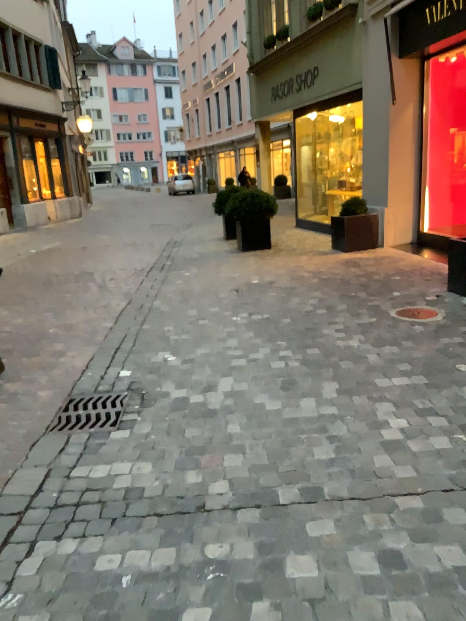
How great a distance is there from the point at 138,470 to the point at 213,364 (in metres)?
1.30

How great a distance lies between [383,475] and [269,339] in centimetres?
190

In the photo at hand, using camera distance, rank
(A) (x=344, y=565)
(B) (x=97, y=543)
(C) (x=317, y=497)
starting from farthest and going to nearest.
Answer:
(C) (x=317, y=497) → (B) (x=97, y=543) → (A) (x=344, y=565)

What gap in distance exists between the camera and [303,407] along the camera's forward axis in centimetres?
281

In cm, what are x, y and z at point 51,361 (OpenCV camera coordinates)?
(-133, 42, 378)

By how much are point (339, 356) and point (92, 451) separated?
1.76 metres

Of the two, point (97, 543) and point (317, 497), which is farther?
point (317, 497)

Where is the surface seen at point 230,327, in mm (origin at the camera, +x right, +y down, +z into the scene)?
(-12, 201, 4332)

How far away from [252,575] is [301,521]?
31 centimetres

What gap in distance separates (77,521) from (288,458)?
0.93 m

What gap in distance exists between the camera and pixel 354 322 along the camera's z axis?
421cm

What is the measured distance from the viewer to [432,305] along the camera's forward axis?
4418mm

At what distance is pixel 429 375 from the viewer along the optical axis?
3.06 m

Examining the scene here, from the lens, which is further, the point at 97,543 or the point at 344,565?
the point at 97,543

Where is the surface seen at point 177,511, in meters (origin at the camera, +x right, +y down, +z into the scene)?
(-0.22, 0.82, 2.03)

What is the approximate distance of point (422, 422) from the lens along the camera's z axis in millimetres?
2541

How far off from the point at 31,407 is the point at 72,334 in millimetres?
1350

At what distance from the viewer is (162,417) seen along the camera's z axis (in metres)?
2.84

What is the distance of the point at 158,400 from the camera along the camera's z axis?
3062 mm

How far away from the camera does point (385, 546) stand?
176 cm

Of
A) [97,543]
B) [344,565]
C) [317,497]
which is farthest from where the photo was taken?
[317,497]

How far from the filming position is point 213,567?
172cm
